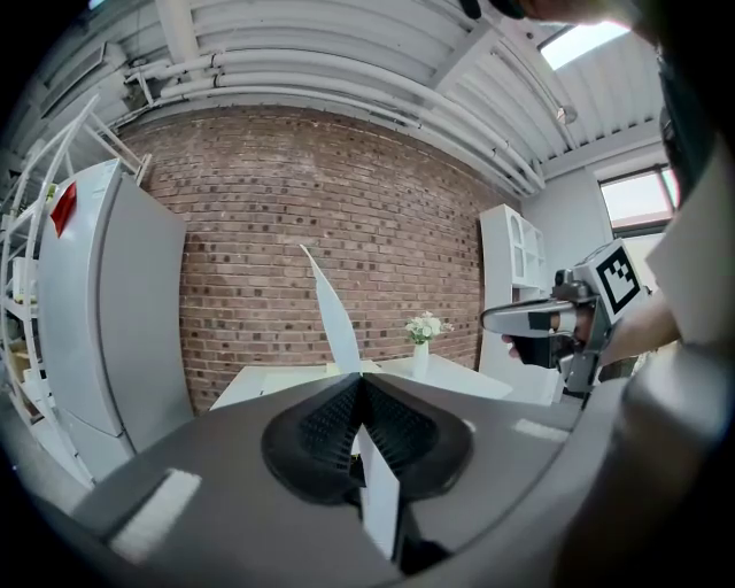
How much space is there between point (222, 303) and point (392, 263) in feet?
3.346

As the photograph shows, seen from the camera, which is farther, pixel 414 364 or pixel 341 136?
pixel 341 136

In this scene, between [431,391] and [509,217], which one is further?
[509,217]

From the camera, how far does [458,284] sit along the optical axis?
1304 millimetres

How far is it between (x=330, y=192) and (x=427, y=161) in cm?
96.3

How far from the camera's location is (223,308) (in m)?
0.768

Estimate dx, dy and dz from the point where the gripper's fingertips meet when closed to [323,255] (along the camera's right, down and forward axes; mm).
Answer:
(-243, -258, 844)

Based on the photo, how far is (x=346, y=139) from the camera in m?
1.003

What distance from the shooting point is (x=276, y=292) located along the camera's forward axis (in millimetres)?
866

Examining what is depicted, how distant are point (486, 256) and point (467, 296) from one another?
0.398 meters

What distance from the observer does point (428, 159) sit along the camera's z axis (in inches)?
49.26

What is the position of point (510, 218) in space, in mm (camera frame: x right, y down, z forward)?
(1206, -604, 1121)

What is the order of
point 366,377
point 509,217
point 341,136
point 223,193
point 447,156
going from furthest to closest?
point 447,156 → point 509,217 → point 341,136 → point 223,193 → point 366,377

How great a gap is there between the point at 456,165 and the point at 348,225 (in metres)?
1.371

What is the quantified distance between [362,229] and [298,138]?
2.584ft

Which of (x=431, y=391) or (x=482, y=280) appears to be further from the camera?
(x=482, y=280)

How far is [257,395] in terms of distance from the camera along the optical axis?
551mm

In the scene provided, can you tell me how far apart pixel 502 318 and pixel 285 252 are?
0.961m

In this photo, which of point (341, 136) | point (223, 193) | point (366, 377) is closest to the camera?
point (366, 377)

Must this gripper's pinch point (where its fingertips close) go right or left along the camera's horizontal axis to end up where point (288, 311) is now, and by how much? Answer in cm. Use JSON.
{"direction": "left", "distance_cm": 41.8}

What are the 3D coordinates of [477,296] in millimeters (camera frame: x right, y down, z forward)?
(1003, 48, 1387)

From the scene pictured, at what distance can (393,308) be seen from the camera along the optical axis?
1.097m

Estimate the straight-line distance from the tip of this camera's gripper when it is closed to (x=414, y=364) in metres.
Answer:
0.807

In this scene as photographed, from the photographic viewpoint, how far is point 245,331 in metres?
0.806

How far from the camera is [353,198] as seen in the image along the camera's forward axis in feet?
3.333

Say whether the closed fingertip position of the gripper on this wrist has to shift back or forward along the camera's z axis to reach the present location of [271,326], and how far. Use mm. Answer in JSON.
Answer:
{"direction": "forward", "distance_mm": 744}

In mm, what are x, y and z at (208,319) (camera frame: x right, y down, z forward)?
(-838, 152, 736)
